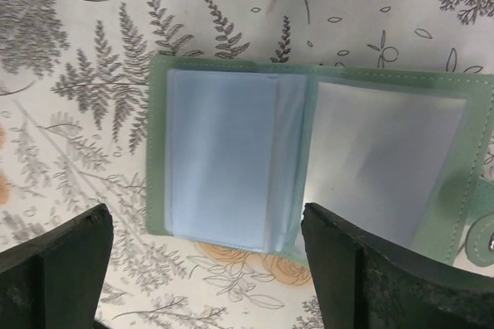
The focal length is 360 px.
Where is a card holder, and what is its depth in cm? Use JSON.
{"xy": [360, 141], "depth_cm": 15.8}
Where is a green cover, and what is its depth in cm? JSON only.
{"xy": [477, 87], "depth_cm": 14.0}
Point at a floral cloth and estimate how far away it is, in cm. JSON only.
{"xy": [8, 147], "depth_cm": 24.5}
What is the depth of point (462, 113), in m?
0.140
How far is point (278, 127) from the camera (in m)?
0.174
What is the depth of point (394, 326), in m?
0.076
